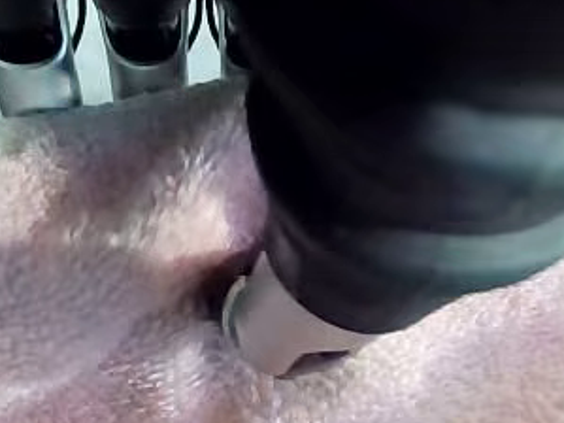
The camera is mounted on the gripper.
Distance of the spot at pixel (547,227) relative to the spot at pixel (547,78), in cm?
The spot at pixel (547,78) and the spot at pixel (547,227) sit about 2.4 cm from each other.
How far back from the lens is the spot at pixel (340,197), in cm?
The camera's distance to the spot at pixel (340,197) comes out to 7.0 cm.
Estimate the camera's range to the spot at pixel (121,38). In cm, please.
Seen from the camera, the spot at pixel (121,38) lies at a depth of 10.3 cm.
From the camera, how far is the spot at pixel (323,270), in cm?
From where the picture was taken, the spot at pixel (323,270) is about 8.3 cm away.
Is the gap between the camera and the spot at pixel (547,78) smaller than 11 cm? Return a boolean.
True
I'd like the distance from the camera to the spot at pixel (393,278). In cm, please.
Looking through the camera, the spot at pixel (393,278) is about 7.7 cm away.
